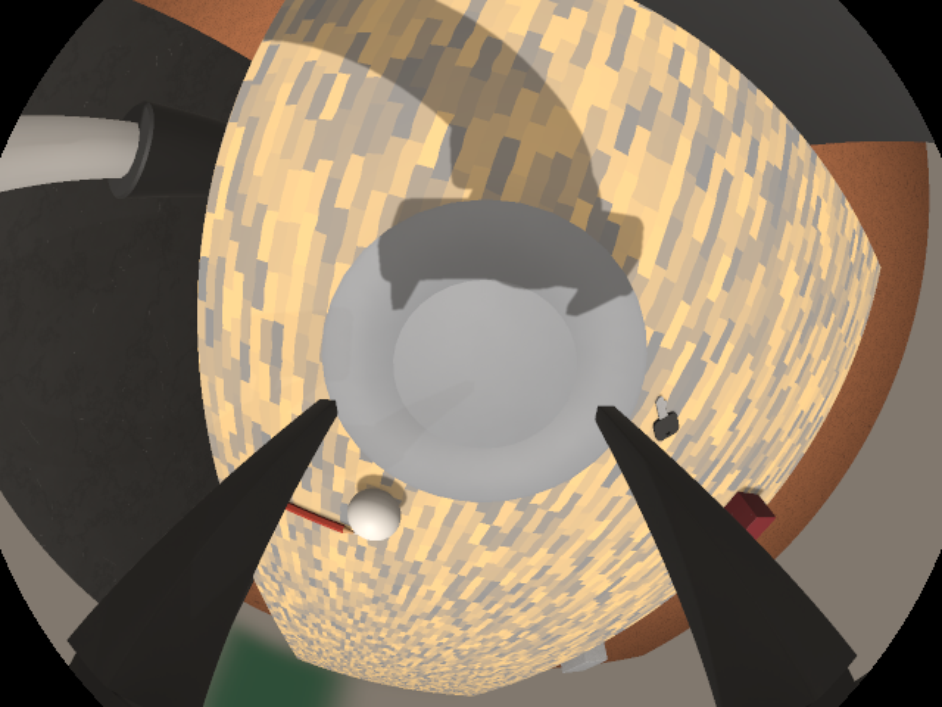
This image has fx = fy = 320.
<question>Which direction and how far sideways to align the fingertips with the plate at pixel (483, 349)? I need it in centimeters.</question>
<answer>0.9 cm right</answer>
<question>Quick one: is the spot at pixel (361, 145) leftward of the tool tip?</question>
<answer>yep</answer>
<question>End effector frame, image vertical: up or down toward the key?</question>
<answer>down</answer>
